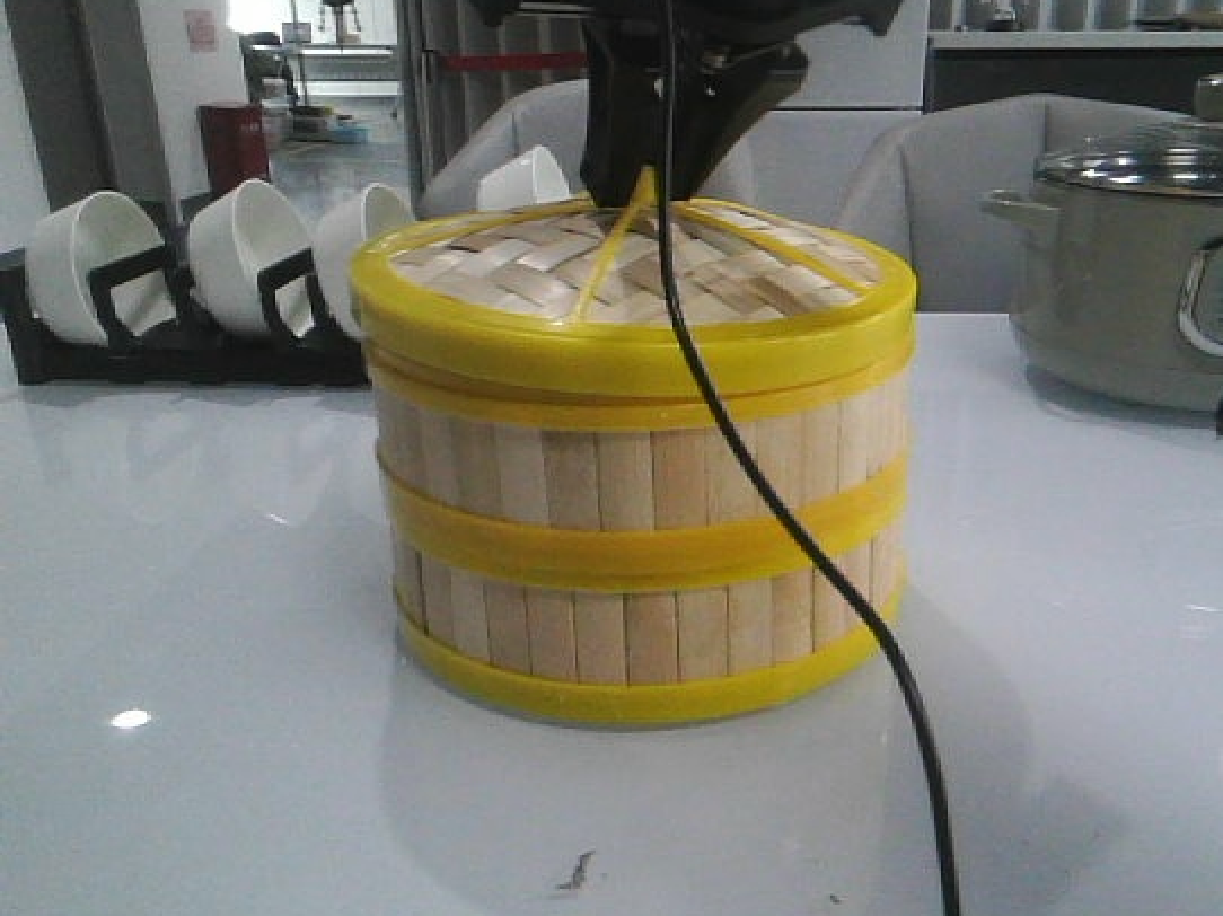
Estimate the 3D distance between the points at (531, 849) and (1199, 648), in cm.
28.1
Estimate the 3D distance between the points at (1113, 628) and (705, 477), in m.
0.210
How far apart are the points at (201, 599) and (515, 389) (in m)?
0.233
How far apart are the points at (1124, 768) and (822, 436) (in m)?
0.155
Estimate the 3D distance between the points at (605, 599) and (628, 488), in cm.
4.3
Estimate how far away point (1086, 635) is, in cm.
46.5
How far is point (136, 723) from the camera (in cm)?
40.9
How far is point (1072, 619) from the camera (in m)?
0.477
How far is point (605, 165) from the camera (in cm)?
40.6
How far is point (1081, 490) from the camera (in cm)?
60.1
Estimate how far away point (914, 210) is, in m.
1.082
